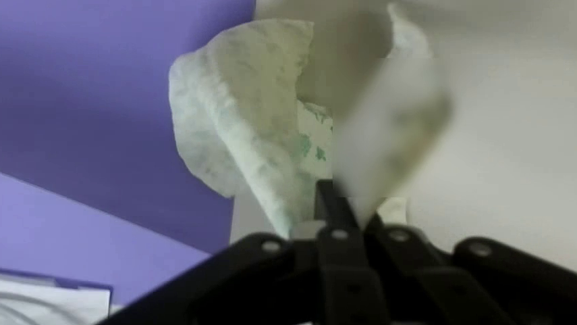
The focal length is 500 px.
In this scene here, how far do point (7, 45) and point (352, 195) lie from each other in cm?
29.0

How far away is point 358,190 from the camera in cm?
15.9

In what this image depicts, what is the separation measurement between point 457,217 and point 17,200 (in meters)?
0.36

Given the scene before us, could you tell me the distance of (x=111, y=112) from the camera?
35.7 centimetres

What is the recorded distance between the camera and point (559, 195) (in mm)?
426

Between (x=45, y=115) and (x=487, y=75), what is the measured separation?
326 mm

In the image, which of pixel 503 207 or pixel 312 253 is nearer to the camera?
pixel 312 253

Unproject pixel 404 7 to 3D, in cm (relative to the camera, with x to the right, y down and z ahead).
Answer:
(8.0, -10.7, 34.8)

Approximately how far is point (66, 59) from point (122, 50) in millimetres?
40

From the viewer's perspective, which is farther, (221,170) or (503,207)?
(503,207)

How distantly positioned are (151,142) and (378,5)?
7.54 inches

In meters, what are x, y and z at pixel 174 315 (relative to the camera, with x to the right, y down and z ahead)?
(-0.022, 0.029, 0.094)

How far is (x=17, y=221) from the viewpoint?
1.262ft

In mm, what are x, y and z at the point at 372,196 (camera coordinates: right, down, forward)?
(26, 10, 156)

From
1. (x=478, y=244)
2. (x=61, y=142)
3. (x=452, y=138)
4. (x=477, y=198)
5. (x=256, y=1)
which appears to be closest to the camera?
(x=478, y=244)

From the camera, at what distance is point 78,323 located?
0.42 meters

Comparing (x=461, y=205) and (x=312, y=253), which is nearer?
(x=312, y=253)

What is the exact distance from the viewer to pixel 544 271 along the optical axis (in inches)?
4.60

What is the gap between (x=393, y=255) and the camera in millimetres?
122

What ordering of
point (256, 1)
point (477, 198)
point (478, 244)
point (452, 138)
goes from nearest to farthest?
1. point (478, 244)
2. point (256, 1)
3. point (452, 138)
4. point (477, 198)

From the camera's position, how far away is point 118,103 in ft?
1.16

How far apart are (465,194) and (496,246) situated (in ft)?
1.01

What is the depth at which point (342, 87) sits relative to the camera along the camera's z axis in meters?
0.37
